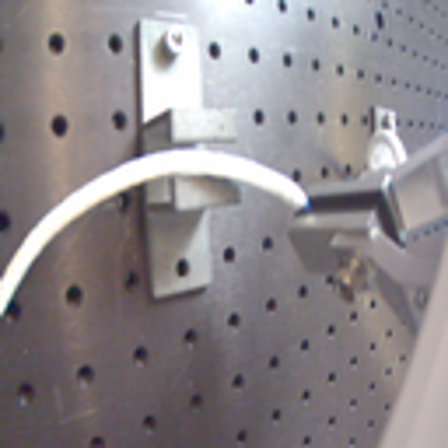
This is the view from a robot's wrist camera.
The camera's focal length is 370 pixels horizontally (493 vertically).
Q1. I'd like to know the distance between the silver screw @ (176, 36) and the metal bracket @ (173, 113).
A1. Approximately 3.9 centimeters

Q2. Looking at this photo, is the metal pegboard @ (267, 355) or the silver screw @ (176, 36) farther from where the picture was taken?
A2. The metal pegboard

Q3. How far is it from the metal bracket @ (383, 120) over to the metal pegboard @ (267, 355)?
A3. Approximately 15.8 centimeters

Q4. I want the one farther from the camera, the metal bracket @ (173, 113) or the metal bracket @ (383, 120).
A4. The metal bracket @ (383, 120)

